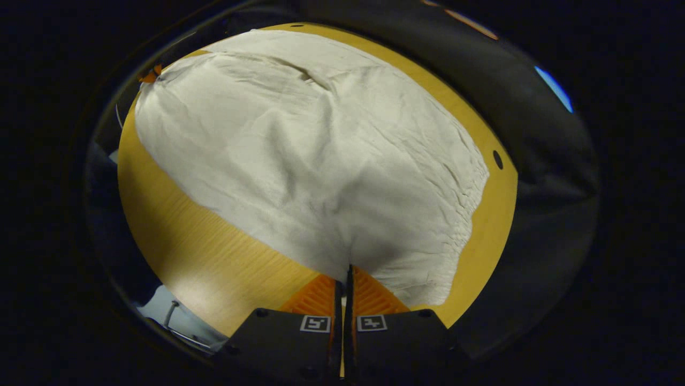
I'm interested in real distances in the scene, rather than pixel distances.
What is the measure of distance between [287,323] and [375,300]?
0.055 metres

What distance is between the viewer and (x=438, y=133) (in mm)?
204

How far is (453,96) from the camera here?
28.9 centimetres

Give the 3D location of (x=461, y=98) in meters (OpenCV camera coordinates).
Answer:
(0.311, -0.297, 0.300)

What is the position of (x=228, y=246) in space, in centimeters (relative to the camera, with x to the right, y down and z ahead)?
(-10.4, 5.0, 12.4)

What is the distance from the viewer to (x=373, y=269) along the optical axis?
149 millimetres

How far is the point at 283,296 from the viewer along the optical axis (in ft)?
0.421

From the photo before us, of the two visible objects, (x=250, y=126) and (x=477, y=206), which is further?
(x=477, y=206)

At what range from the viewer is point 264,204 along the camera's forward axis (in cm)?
13.1

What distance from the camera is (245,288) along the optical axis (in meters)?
0.121

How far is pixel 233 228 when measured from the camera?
0.127 metres

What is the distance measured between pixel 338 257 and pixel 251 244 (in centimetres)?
7.8

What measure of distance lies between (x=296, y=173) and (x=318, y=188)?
0.023 m

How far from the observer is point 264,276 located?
0.128 meters

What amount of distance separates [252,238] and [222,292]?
0.266ft

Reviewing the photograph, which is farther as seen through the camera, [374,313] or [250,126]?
[250,126]

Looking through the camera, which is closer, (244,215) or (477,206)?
(244,215)

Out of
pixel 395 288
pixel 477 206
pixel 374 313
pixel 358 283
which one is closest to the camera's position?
pixel 374 313

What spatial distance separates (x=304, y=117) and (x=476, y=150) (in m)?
0.294

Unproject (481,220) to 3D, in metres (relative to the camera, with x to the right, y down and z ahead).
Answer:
(0.234, 0.044, 0.219)

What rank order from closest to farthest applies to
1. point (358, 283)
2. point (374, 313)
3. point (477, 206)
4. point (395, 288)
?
1. point (374, 313)
2. point (358, 283)
3. point (395, 288)
4. point (477, 206)

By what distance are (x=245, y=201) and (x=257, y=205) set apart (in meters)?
0.012

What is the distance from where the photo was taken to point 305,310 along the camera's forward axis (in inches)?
2.97
